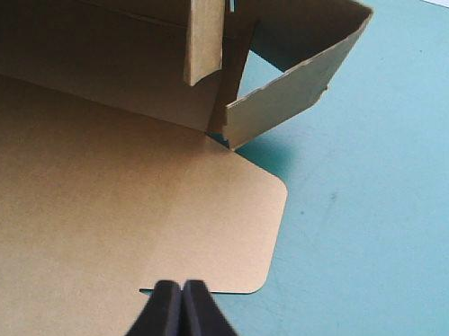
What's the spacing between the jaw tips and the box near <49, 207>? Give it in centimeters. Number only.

31.2

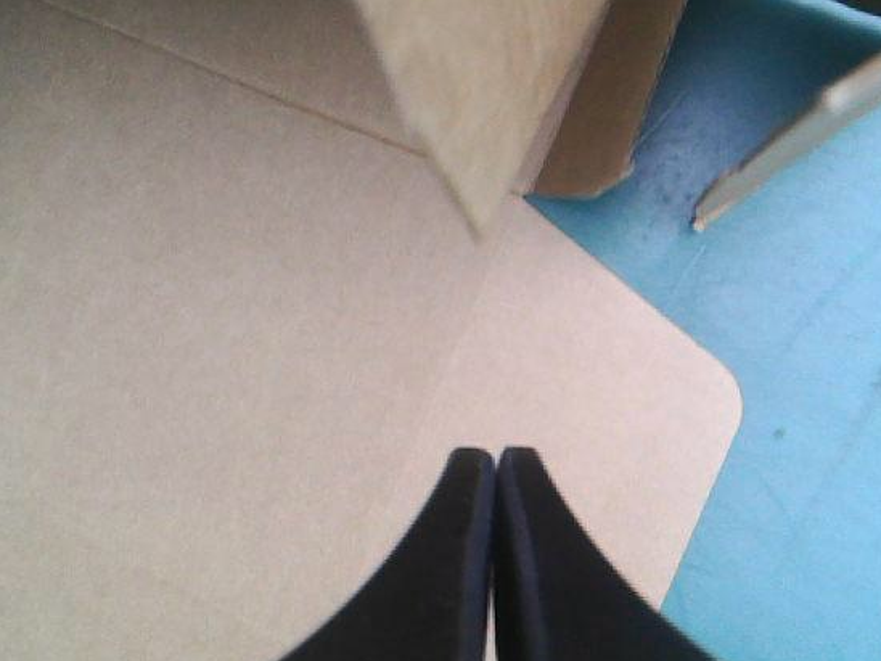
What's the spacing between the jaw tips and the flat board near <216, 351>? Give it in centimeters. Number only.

20.7

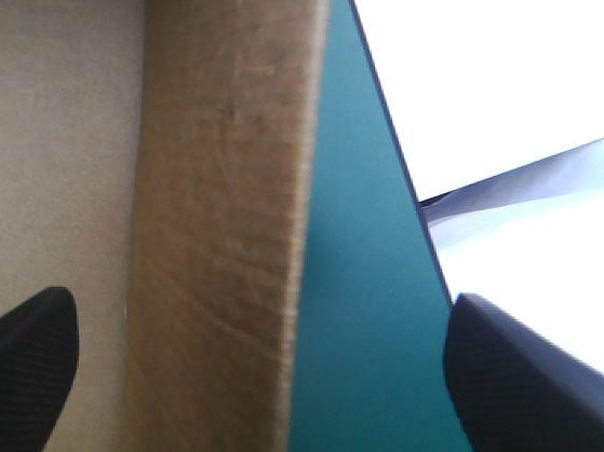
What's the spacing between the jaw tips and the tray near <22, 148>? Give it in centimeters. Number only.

12.2

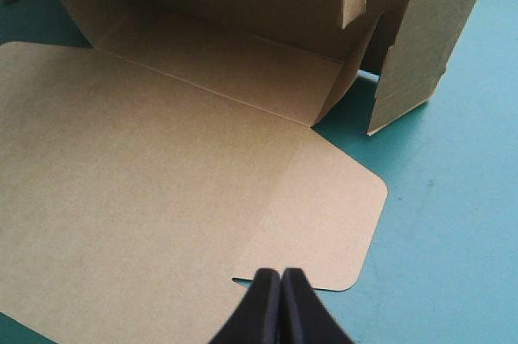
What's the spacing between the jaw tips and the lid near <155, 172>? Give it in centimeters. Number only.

31.9

